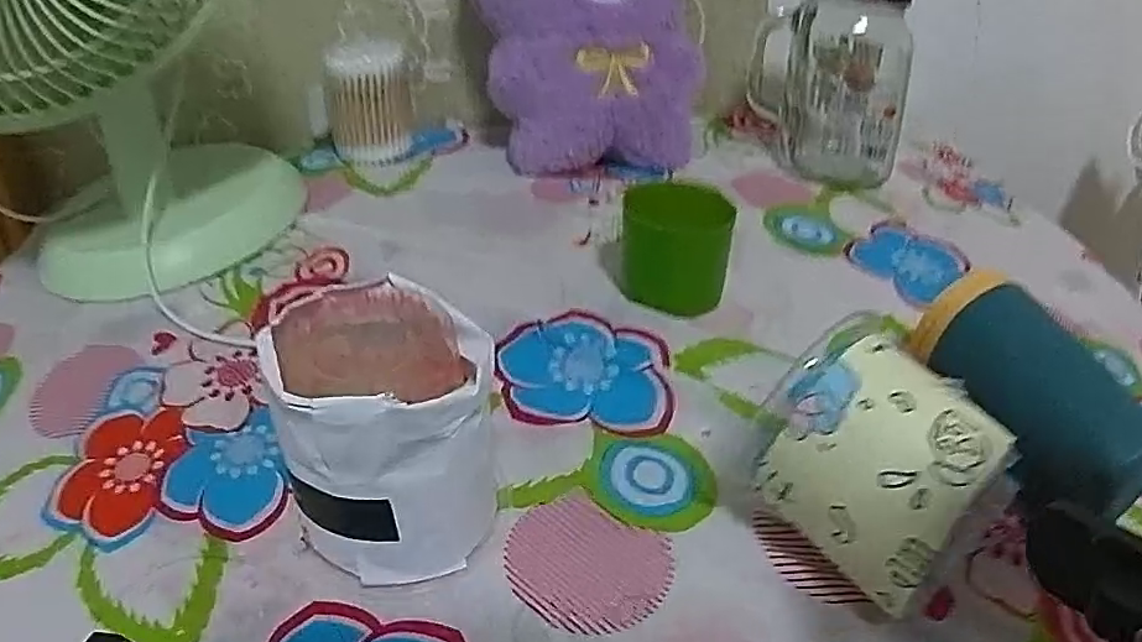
Sliding the small green cup at (676, 248) straight sideways in the image until it meets the white paper-wrapped cup at (377, 452), which direction would it travel: left or right?

left

If an editor dragged the two together until they overlapped, respecting occlusion by depth, which of the purple plush toy or the white paper-wrapped cup at (377, 452) would stay fully visible?

the white paper-wrapped cup

If sunlight bounced off a mirror at the small green cup at (676, 248) and landed on the white paper-wrapped cup at (377, 452), which way in the frame would the reflected light travel, left or right?

left

If the camera rolled a half turn around its lens axis, which side of the image would the cotton-swab holder at (368, 97) be on, right or left?

right

Reading the photo row by row from the bottom, which of the purple plush toy or the white paper-wrapped cup at (377, 452) would you reach first?

the white paper-wrapped cup

